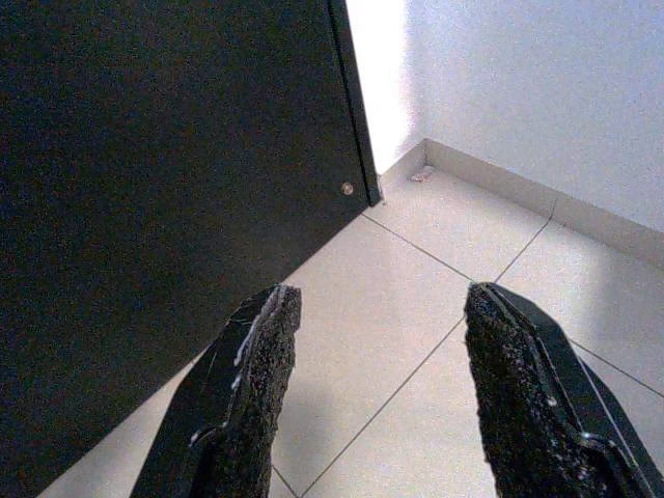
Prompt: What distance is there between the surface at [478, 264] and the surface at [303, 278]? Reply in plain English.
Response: The 3D distance between the surface at [478, 264] and the surface at [303, 278] comes to 42.9 centimetres.

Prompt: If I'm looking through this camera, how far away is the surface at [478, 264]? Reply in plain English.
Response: From the lens, the surface at [478, 264] is about 98.8 centimetres away.

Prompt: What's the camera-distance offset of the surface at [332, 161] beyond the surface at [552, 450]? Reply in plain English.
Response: The depth of the surface at [332, 161] exceeds that of the surface at [552, 450] by 91.4 centimetres.

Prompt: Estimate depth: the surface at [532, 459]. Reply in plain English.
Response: The surface at [532, 459] sits 7.0 centimetres from the camera.

